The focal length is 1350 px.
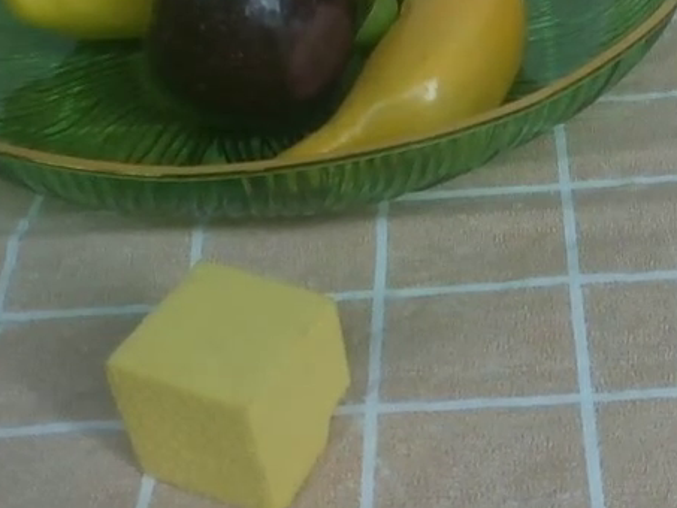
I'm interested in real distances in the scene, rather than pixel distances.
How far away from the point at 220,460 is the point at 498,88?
13.6 centimetres

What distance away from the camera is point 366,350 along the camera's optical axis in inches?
12.46

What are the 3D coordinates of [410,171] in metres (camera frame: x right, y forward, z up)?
(0.017, 0.323, 0.020)

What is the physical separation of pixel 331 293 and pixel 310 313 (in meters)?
0.06

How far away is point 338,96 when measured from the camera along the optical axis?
14.71 inches

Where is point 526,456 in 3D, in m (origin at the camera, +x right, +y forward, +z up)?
(0.040, 0.284, -0.043)

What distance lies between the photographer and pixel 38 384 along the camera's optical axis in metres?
0.33

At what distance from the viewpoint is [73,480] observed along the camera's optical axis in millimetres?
299

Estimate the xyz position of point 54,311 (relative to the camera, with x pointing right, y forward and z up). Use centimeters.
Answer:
(-7.0, 34.3, -1.4)

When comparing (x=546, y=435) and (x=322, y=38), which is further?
(x=322, y=38)

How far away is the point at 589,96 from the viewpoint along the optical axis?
0.34m

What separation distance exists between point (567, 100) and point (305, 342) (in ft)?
0.33

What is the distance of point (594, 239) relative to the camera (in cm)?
33.5

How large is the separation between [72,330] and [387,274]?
0.08 m

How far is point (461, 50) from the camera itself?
13.65 inches

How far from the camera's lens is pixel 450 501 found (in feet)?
0.91

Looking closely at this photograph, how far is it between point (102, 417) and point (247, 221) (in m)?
0.07

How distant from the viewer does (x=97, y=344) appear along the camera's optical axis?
1.090ft

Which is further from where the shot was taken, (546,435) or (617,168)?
(617,168)

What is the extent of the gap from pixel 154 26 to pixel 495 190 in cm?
9.9

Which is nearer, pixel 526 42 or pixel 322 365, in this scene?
pixel 322 365
